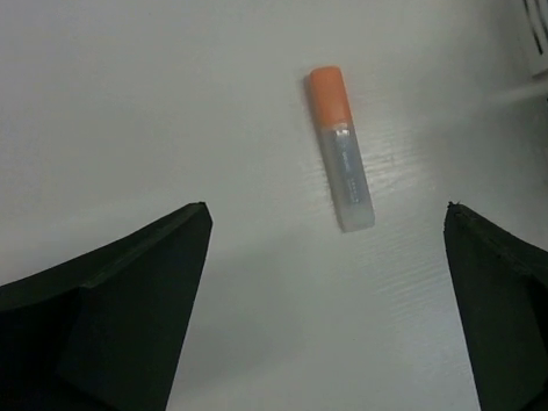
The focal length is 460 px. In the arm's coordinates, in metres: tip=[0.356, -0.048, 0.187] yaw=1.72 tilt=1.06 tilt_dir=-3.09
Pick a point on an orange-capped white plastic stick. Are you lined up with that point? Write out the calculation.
Orange-capped white plastic stick: pixel (345, 171)
Going straight down, the gripper lands at: (291, 228)
Gap right in the picture: about 0.036 m
Gap up in the picture: about 0.039 m
Picture right, in the arm's axes = (cos(yaw), sin(yaw)) = (cos(1.72), sin(1.72)) = (-0.149, 0.989)
Picture up, in the arm's axes = (-sin(yaw), cos(yaw)) = (-0.989, -0.149)
Move = gap right * picture right + gap up * picture up = 0.036 * (-0.149, 0.989) + 0.039 * (-0.989, -0.149) = (-0.044, 0.030) m
Target = tip + move = (0.356, -0.048) + (-0.044, 0.030) = (0.312, -0.018) m
Distance to move = sqrt((-0.044)^2 + 0.030^2) = 0.053 m
Lined up (within 0.02 m)? 0.053 >= 0.02, so no
